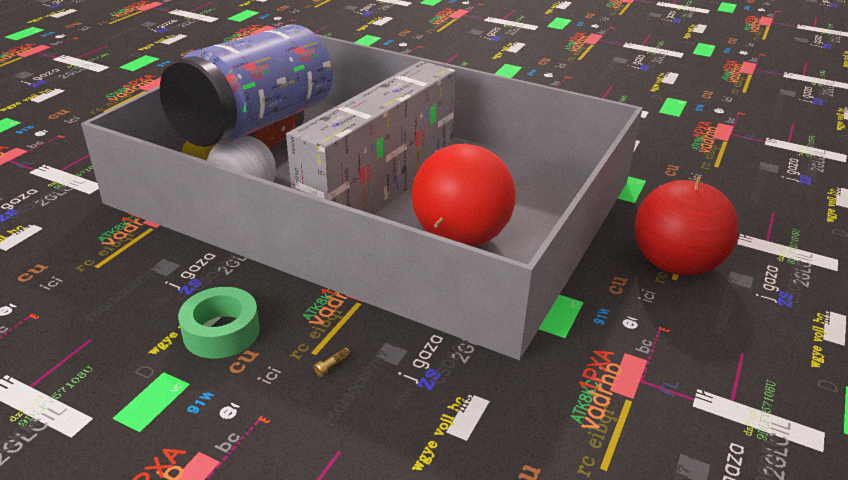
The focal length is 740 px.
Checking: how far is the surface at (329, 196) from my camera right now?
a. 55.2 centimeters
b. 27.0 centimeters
a
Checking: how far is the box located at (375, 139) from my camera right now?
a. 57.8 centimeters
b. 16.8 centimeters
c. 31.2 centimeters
a
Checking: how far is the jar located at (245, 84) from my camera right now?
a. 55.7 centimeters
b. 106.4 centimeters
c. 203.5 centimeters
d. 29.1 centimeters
a
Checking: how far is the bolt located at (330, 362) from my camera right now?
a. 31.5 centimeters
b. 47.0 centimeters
b
